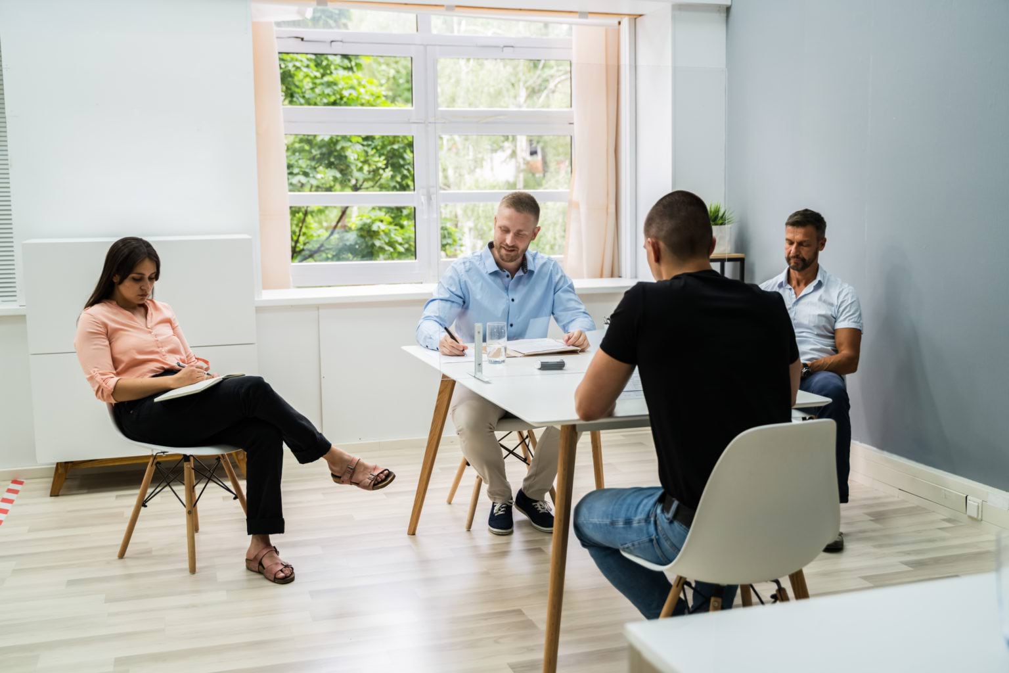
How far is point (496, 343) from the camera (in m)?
3.084
